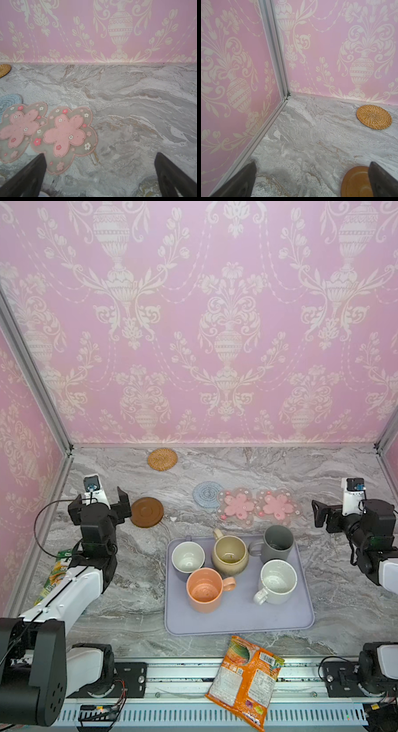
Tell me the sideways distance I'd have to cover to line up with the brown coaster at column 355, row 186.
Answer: right by 9.2 centimeters
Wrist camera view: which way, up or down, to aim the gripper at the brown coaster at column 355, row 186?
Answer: down
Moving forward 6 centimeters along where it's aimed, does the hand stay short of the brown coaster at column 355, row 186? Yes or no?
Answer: yes
